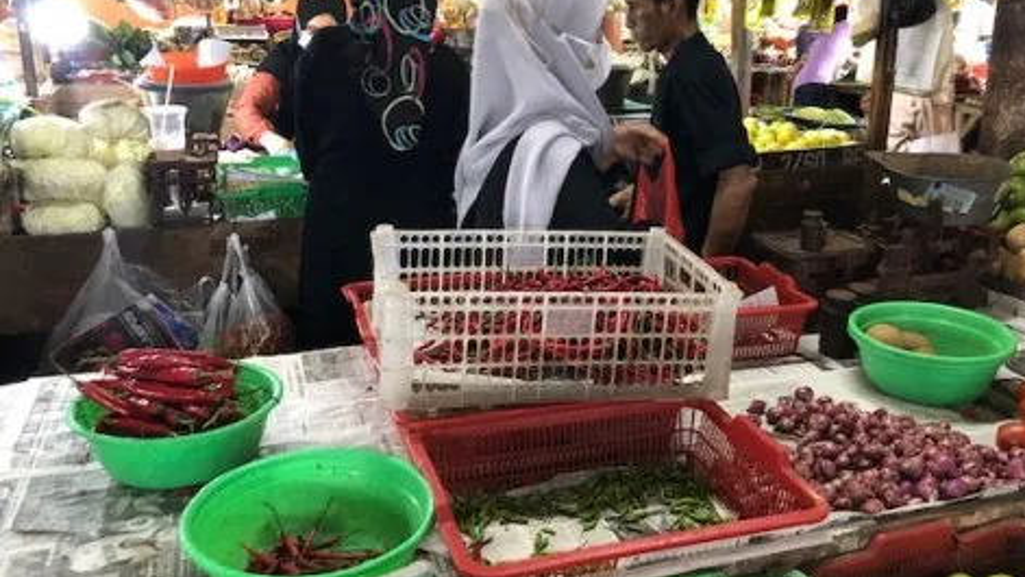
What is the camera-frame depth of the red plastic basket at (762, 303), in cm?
258.6
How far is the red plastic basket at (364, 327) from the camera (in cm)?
234.8
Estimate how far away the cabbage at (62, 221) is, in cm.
321.9
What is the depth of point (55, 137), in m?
3.232
